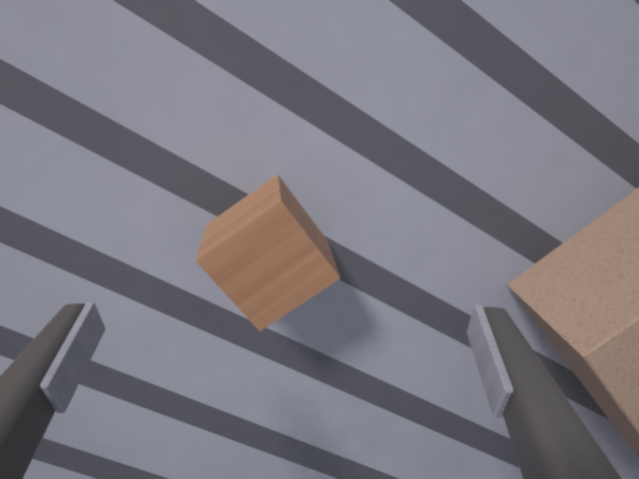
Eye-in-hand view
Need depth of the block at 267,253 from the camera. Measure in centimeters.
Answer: About 17.2 centimeters.
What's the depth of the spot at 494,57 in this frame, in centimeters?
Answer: Depth: 19.3 centimeters.
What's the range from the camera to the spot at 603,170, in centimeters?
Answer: About 21.9 centimeters.
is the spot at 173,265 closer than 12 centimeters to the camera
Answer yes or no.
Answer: No
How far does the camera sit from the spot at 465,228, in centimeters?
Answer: 22.2 centimeters.
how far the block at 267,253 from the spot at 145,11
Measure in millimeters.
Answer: They're about 102 millimeters apart.
